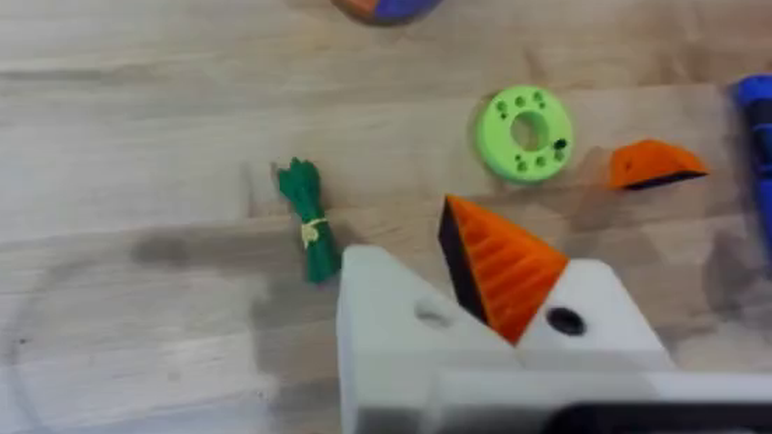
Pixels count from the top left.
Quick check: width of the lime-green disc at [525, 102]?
0.088 m

